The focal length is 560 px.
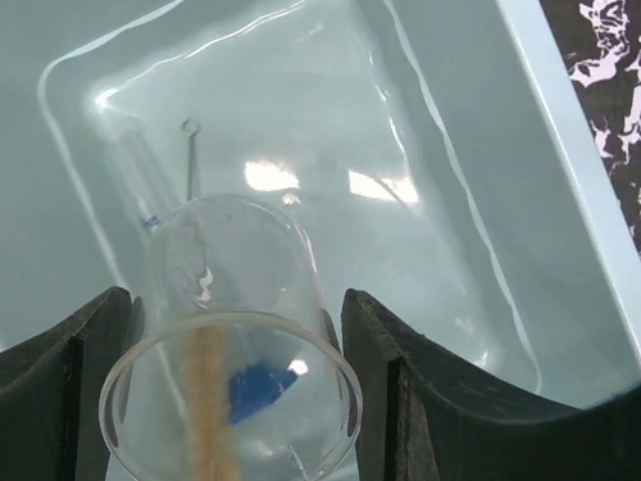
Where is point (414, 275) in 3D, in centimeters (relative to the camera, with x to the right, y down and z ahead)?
(5.2, 1.9, 31.8)

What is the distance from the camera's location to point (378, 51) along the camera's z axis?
0.993 feet

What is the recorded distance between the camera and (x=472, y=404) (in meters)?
0.073

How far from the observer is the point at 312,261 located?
1.036ft

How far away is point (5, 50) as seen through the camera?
233 millimetres

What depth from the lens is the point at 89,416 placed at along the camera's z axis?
10.2cm

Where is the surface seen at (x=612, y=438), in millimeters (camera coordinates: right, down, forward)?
(21, 14, 42)

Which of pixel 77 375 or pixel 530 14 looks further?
pixel 530 14

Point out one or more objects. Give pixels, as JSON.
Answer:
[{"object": "thin glass tube", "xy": [139, 172]}, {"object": "clear glass beaker", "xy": [232, 402]}]

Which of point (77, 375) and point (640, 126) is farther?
point (640, 126)

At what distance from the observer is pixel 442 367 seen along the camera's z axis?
9.2 cm

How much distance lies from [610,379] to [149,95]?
261 mm

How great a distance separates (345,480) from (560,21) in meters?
0.268

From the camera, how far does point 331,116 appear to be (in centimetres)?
31.0

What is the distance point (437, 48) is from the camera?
0.237 m

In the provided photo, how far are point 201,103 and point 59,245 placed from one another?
0.117 meters

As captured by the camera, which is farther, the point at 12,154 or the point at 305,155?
the point at 305,155

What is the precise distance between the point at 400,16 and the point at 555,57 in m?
0.111
